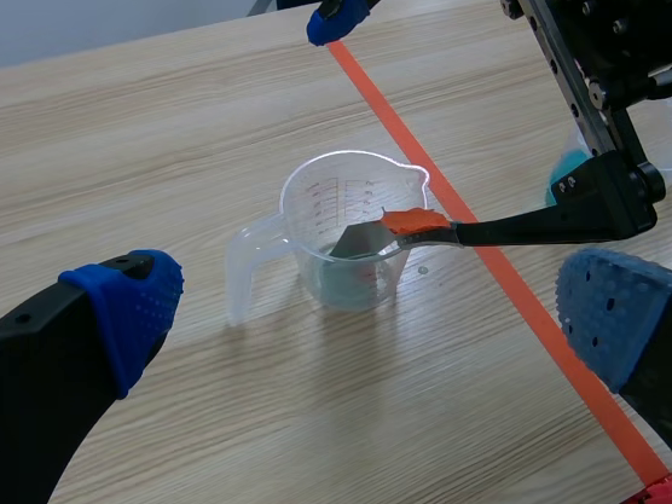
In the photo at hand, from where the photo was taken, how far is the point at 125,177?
1.382ft

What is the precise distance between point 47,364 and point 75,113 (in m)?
0.471

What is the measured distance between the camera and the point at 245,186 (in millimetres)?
419

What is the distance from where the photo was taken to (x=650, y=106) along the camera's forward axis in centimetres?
37.6

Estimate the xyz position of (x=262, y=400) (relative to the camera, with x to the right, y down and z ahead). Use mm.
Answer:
(-49, 99, 316)

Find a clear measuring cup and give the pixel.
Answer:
[318, 210]

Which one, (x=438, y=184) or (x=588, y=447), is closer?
(x=588, y=447)

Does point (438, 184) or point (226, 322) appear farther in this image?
point (438, 184)

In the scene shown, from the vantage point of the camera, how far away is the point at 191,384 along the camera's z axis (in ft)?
1.049

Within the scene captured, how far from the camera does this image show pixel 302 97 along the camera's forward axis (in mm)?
489

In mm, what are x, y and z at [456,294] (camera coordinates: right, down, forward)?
(92, 32, 364)

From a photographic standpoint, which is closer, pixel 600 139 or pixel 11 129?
pixel 600 139

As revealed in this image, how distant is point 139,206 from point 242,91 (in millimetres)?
172

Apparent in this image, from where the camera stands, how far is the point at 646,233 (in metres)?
0.400

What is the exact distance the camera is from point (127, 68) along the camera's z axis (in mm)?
509

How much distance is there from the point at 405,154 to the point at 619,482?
0.991 feet

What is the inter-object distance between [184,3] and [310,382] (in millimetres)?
1157

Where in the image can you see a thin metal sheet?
[359, 242]

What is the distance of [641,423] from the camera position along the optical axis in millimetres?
310
